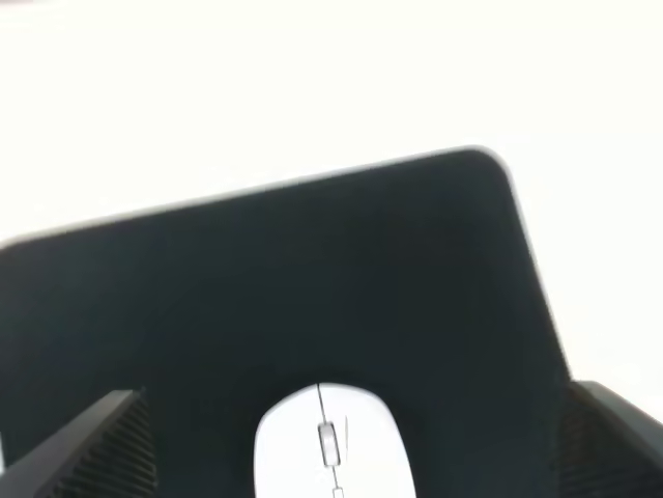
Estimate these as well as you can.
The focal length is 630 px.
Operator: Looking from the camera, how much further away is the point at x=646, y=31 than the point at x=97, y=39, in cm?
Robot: 4.3 cm.
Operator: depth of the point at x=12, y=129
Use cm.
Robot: 23.4 cm.
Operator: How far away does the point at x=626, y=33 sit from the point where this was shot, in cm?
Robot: 28.6 cm.
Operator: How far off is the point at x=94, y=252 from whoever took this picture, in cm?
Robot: 23.3 cm.
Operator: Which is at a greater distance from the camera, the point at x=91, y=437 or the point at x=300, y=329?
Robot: The point at x=300, y=329.
